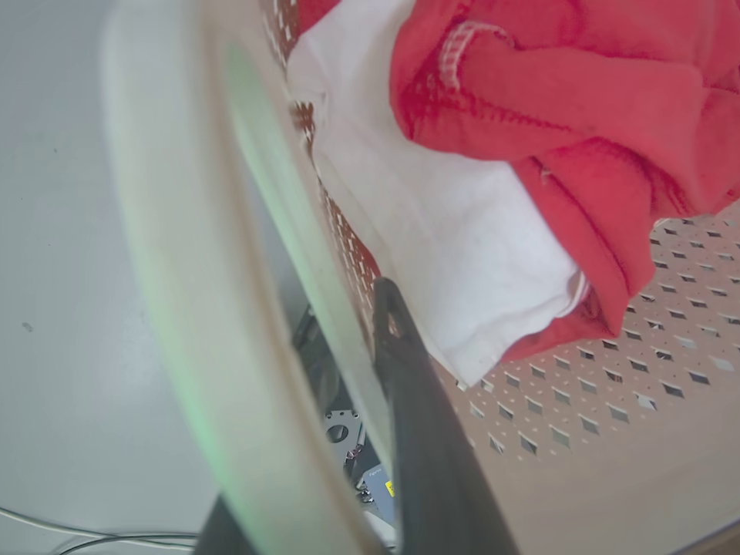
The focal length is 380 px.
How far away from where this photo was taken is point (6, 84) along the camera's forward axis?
0.34 m

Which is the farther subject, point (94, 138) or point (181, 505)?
point (181, 505)

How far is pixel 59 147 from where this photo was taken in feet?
1.19

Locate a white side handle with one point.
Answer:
(183,270)

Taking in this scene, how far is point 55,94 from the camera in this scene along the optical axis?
35.0 cm

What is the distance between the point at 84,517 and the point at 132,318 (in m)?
0.31

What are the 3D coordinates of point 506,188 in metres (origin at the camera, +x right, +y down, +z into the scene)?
(0.051, -0.033, 0.140)

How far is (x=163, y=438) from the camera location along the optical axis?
1.596ft

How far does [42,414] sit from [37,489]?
0.12 m

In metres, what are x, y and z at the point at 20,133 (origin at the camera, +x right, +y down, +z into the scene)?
(-0.345, -0.142, 0.352)

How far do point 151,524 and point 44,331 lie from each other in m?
0.31

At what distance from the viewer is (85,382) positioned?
441mm

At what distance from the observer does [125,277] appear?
41.0 cm

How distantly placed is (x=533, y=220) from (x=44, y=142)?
0.46 meters

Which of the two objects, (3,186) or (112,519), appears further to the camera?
(112,519)

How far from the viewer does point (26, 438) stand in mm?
447

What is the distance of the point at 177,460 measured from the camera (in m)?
0.50
